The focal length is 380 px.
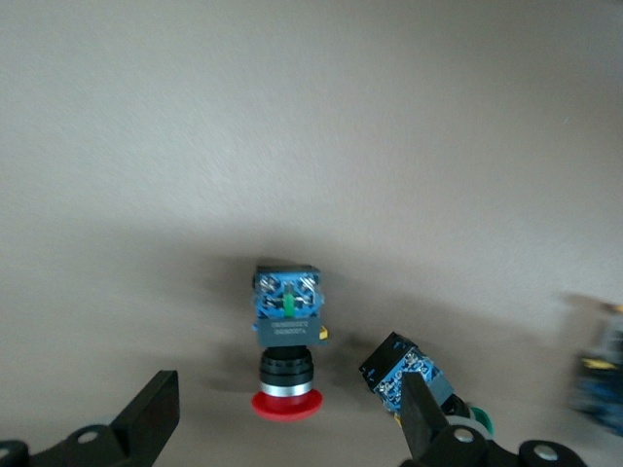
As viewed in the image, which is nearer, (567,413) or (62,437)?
(62,437)

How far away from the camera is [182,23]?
0.20 m

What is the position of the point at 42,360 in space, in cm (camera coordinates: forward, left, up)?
(19.9, 14.5, -6.5)

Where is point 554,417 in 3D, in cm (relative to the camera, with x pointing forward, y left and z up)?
(26.4, -16.9, -12.7)

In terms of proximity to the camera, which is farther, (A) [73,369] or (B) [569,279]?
(B) [569,279]

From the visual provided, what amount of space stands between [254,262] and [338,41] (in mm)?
134

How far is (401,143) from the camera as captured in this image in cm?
22.5

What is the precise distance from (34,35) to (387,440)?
0.30 metres

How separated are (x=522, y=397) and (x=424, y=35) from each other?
24.5 centimetres

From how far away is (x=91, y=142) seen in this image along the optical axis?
0.19 meters

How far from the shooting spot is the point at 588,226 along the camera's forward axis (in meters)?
0.26

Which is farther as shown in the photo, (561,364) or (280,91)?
(561,364)

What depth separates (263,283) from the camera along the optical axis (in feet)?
0.65

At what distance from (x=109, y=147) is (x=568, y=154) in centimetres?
28.0

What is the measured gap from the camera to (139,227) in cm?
20.2

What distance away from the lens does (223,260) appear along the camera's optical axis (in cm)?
21.2

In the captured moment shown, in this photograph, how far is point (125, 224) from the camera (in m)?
0.20
